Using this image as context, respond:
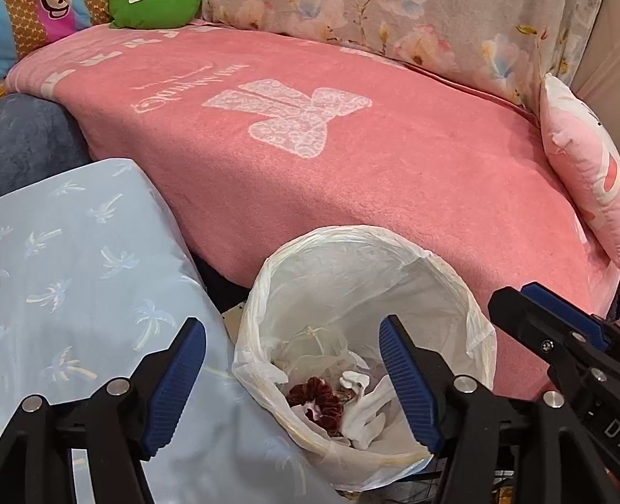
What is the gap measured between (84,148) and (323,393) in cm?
74.6

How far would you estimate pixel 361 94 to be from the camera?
573mm

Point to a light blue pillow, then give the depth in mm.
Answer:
(21, 293), 236 mm

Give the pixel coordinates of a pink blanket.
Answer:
(338, 144)

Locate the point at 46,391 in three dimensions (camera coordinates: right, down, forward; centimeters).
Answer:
(-22.0, 12.2, 18.8)

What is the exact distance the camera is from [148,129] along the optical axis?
1.388ft

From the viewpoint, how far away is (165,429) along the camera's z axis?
0.076m

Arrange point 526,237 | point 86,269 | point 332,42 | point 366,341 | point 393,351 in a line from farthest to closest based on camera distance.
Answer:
point 332,42 > point 366,341 > point 526,237 > point 86,269 > point 393,351

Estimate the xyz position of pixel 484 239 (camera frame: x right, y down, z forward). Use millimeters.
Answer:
(214, -13, 357)

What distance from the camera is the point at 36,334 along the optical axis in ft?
0.709

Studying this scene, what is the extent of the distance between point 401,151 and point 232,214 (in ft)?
0.866

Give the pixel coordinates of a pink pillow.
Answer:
(592, 187)

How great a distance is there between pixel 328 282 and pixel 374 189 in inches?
4.97

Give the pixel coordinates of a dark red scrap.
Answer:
(318,402)

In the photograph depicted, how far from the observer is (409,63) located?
0.800 meters

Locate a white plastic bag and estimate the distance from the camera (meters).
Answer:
[444,270], 0.342 meters

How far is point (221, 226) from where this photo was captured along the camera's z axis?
466mm

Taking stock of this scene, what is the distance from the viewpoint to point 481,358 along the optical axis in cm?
27.8

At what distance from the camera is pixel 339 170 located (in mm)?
392

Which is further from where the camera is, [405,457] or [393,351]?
[405,457]

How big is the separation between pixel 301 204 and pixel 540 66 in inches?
30.18

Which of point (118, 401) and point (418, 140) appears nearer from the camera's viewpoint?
point (118, 401)
